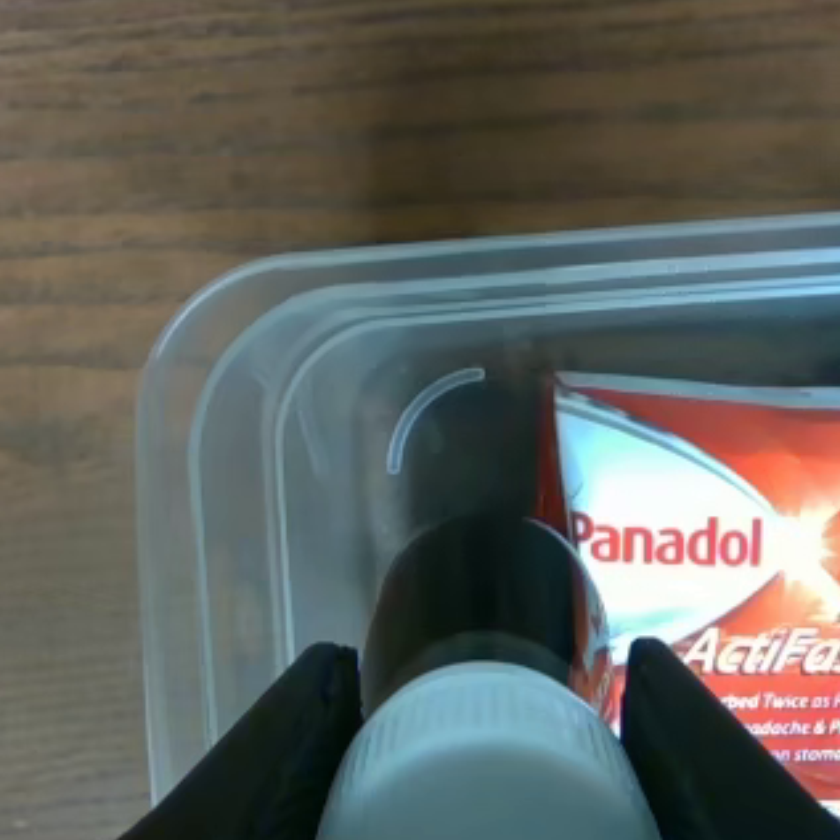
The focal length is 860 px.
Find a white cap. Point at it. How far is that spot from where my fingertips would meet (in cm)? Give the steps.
Where the fingertips would meet: pixel (459, 686), depth: about 9.5 cm
White cap: pixel (488, 767), depth: about 7.4 cm
Ahead = object depth - fingertip depth = 7.4 - 9.5 = -2.1 cm
Right of the fingertips: about 0.3 cm
Down from the fingertips: about 0.0 cm
Straight-line distance = sqrt(ahead^2 + right^2 + down^2) = sqrt((-2.1)^2 + 0.3^2 + 0.0^2) = 2.1 cm
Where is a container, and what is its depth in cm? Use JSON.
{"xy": [345, 369], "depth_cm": 19.6}
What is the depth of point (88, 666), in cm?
19.9
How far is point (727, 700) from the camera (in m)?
0.16
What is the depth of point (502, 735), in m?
0.08
